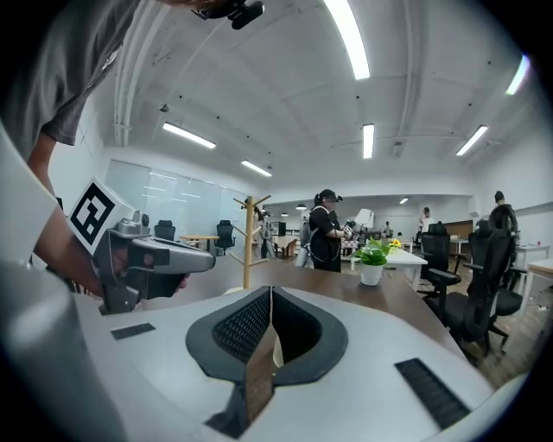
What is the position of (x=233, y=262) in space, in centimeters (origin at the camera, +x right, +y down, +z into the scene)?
(-27.6, 28.3, 85.5)

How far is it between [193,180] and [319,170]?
13.746ft

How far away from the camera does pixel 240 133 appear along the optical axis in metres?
3.315

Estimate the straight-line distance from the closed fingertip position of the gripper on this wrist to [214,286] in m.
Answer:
0.478

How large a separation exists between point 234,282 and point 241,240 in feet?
14.288

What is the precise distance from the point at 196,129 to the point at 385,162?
18.720 feet

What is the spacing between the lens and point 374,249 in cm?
47.8

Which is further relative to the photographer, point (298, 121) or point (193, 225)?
point (193, 225)

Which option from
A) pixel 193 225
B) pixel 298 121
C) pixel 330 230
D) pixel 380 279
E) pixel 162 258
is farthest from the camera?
pixel 193 225

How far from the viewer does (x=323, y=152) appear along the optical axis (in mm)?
3917

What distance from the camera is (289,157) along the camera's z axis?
4.482 metres

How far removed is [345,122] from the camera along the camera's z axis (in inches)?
100.12

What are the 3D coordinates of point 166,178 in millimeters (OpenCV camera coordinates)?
(-2762, -1117, 2715)

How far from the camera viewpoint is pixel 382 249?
1.504 feet

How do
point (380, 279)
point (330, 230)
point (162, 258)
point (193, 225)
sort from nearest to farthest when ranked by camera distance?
point (162, 258)
point (380, 279)
point (330, 230)
point (193, 225)

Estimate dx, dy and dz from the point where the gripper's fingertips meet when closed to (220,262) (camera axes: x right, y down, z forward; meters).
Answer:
(-0.356, 0.222, 0.731)

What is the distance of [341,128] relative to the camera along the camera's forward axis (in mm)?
2767

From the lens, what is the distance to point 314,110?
2.376 metres

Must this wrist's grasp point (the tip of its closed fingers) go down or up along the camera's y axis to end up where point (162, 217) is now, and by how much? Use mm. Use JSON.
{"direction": "up", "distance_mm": 167}

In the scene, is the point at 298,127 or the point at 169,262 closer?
the point at 169,262

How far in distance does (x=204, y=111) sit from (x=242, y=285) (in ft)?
12.342

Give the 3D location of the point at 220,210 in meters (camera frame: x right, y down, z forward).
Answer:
(-1.740, -0.376, 4.095)

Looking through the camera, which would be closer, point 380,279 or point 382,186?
point 380,279

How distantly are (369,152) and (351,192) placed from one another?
1.720 meters

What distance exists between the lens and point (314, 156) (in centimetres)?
429.1

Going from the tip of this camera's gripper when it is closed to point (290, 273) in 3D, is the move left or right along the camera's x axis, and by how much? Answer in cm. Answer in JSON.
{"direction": "right", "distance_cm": 10.0}

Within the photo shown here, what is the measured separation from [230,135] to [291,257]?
4246mm
